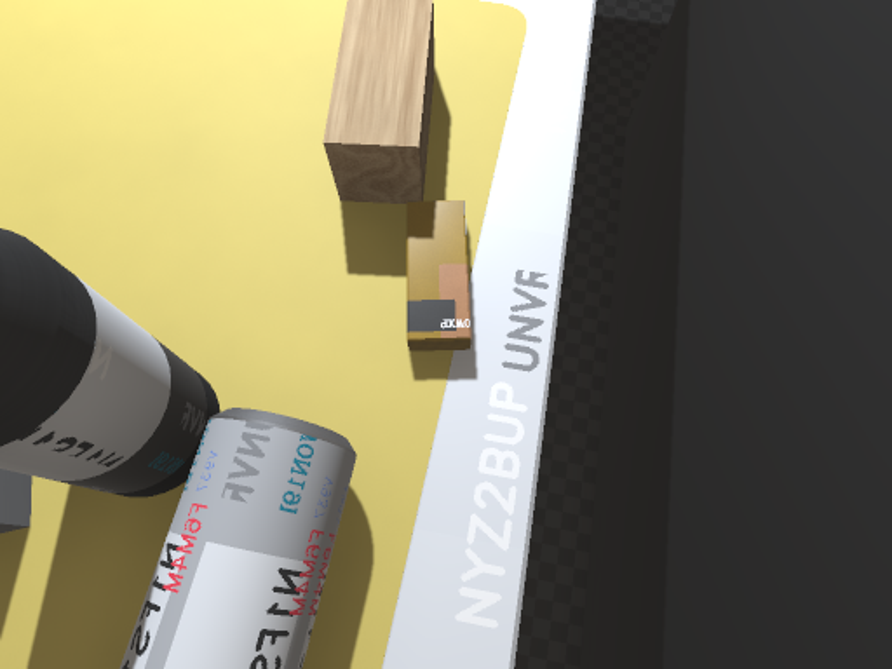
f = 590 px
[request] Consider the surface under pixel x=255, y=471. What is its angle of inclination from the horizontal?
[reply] 5 deg
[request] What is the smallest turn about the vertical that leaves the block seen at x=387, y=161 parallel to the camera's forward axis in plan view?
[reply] 4 deg
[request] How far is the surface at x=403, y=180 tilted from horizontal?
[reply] 90 deg
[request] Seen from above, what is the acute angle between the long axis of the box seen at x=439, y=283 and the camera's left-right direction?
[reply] 88 deg
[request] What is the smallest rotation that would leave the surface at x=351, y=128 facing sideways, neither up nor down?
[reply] 90 deg
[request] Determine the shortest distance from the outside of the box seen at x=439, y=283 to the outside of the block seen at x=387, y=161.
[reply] 6 mm
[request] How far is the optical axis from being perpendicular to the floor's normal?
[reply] 68 deg
